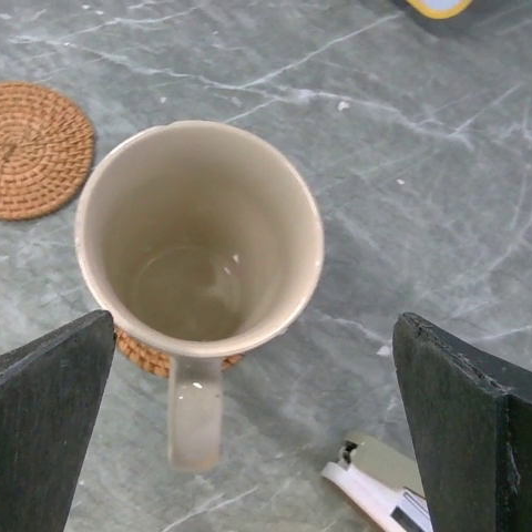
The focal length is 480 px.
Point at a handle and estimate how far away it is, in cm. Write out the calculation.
Location: (195, 388)
Opposite edges: (169, 413), (221, 413)
Apparent span = 221 - 169 = 52 px
Actual span ≈ 1.9 cm
Distance from the camera = focal length * actual span / apparent span = 480 * 1.9 / 52 = 17.5 cm
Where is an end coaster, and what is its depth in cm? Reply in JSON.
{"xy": [12, 133], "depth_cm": 31.4}
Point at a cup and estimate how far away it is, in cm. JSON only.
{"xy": [202, 233], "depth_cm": 28.7}
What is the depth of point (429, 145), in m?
0.395
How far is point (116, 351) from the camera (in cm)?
30.0
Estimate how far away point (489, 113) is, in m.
0.419
